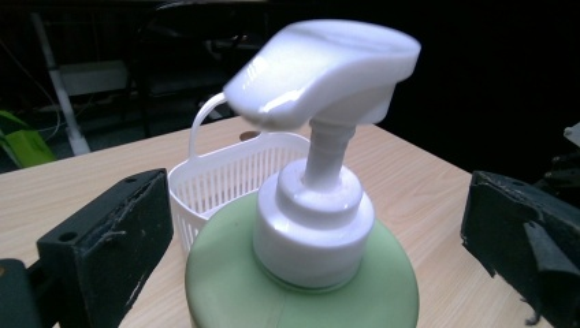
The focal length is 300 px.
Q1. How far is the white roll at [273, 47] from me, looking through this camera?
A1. This image doesn't seem to have a white roll in it.

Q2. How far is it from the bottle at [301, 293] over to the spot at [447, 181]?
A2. 46.6 cm

